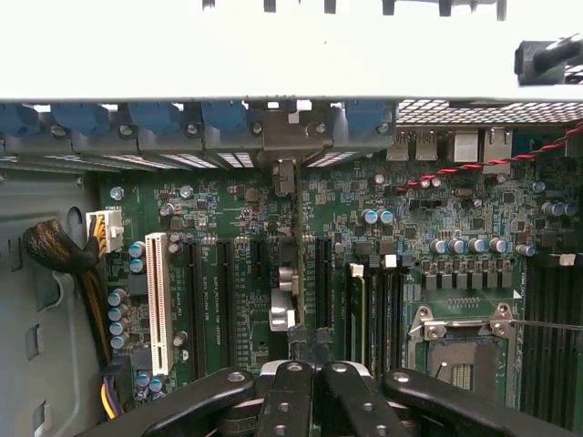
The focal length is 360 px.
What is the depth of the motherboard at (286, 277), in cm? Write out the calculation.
Real size ~ 27.9 cm
Endpoints: (106, 276), (531, 280)
Apparent size = sqrt((531 - 106)**2 + (280 - 276)**2) = 425 px
Distance = focal length * real size / apparent size = 360 * 27.9 / 425 = 23.6 cm
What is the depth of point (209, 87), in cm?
7.4
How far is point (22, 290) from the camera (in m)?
0.16
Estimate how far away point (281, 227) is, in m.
0.23
